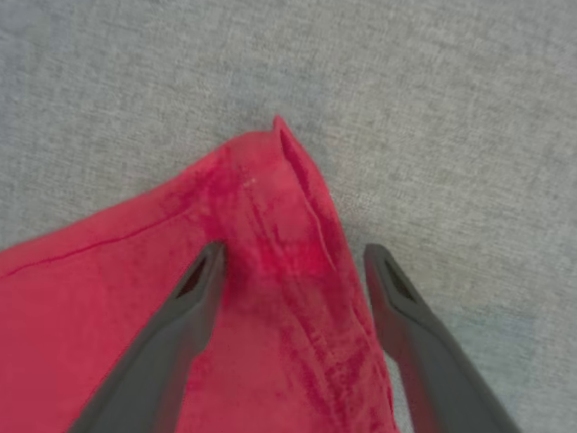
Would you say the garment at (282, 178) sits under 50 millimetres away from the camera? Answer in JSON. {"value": false}
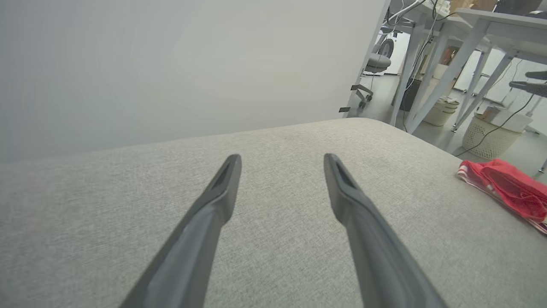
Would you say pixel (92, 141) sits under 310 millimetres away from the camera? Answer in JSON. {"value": false}
